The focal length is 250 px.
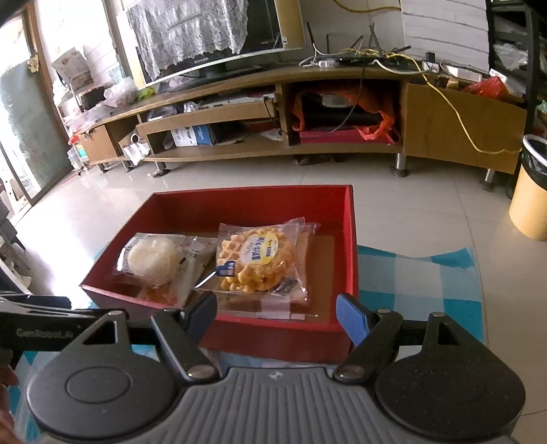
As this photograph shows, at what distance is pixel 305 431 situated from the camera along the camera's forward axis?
1.48 inches

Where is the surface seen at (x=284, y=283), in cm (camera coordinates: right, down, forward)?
(0.9, 4.3, 23.7)

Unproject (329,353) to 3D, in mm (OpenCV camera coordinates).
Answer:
(43, 91, 184)

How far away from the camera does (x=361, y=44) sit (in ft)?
2.597

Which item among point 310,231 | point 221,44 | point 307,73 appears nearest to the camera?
point 310,231

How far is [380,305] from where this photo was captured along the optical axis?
0.782ft

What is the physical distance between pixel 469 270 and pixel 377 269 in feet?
0.407

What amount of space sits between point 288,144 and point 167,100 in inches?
20.98

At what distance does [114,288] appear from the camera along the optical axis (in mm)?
270

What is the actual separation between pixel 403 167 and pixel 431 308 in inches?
29.68

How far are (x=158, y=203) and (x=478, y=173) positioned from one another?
113.7 cm

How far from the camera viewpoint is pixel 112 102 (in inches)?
42.48

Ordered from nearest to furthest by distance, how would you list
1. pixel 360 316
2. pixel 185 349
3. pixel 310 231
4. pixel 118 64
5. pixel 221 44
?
1. pixel 185 349
2. pixel 360 316
3. pixel 310 231
4. pixel 221 44
5. pixel 118 64

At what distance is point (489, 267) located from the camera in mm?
507

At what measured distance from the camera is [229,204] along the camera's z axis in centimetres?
33.7

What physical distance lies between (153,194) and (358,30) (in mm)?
1058

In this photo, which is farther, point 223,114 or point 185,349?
point 223,114

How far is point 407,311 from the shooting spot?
225 mm

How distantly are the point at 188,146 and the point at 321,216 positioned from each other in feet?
3.236

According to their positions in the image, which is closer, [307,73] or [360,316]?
[360,316]

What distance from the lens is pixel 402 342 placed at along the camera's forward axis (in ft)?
0.263

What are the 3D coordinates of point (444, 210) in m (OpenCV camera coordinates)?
(0.543, -0.087, 0.688)

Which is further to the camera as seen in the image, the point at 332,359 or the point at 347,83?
the point at 347,83
